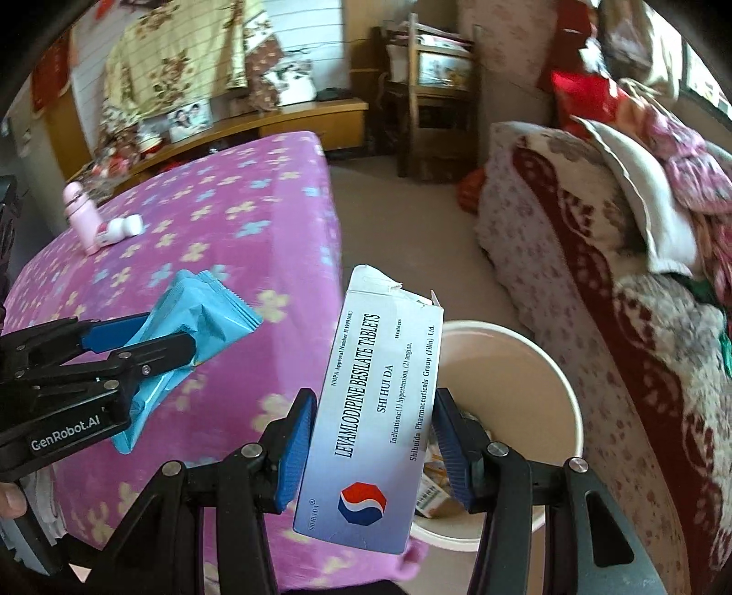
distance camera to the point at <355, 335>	0.12 m
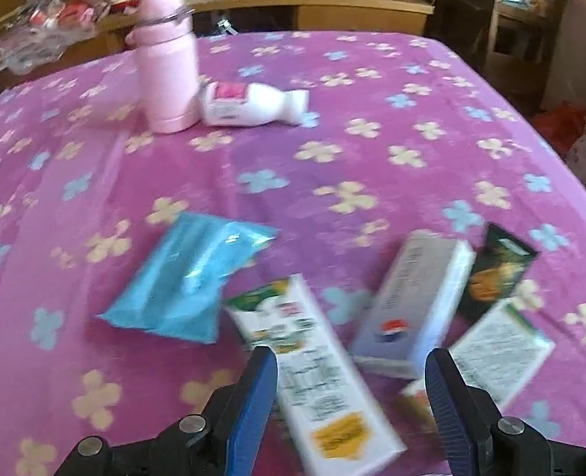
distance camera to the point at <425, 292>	0.21 m
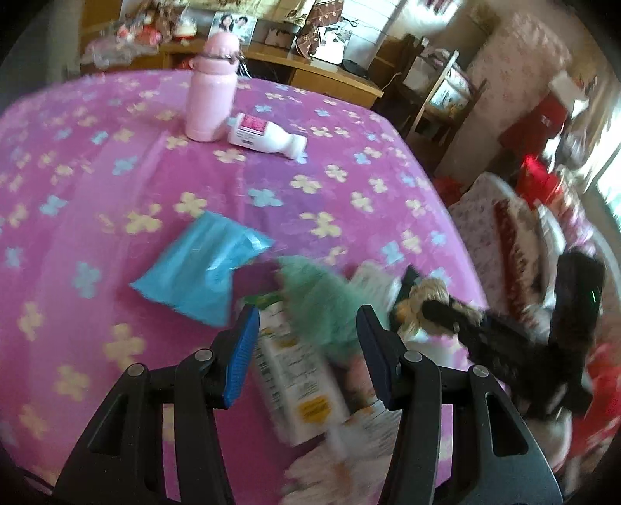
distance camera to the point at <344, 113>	0.55 m
